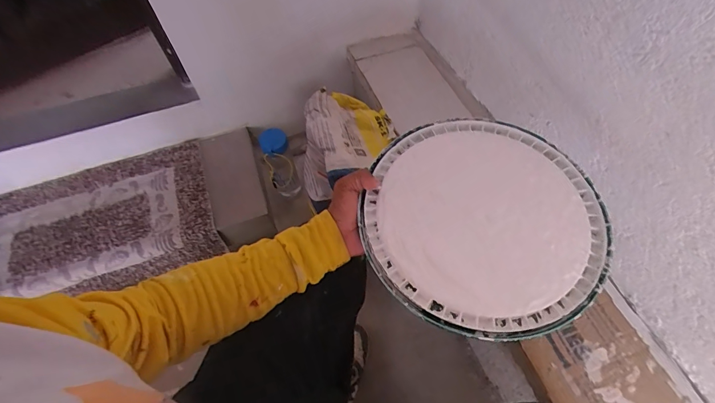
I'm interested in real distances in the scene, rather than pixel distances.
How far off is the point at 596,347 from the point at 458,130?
0.387 m

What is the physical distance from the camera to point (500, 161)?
518 mm

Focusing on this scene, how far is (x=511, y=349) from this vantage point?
579 millimetres

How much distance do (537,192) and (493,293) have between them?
0.519 feet

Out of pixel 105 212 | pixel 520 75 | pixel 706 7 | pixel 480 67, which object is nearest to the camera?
pixel 706 7

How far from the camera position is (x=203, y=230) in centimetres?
89.2

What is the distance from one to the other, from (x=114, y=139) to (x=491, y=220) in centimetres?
98.7

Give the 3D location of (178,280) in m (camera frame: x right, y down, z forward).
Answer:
(-0.201, 0.089, 0.417)

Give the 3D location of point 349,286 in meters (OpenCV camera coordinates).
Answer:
(-0.012, 0.119, 0.517)

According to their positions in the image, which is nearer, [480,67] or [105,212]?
[480,67]

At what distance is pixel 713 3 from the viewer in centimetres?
36.8

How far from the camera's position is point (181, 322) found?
39.9cm

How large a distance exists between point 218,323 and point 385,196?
255 mm

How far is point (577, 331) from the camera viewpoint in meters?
0.570

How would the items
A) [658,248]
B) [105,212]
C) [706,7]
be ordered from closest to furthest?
[706,7]
[658,248]
[105,212]

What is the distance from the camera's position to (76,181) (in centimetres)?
99.3

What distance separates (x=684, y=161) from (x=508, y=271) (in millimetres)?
252

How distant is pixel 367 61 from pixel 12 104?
0.936 m

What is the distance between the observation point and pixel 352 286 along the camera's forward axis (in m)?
0.520

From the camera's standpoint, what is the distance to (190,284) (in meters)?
0.414

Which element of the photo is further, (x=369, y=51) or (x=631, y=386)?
(x=369, y=51)

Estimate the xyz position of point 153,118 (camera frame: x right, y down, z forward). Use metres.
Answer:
(-0.537, -0.218, 0.973)

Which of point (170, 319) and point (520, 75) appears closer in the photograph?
point (170, 319)
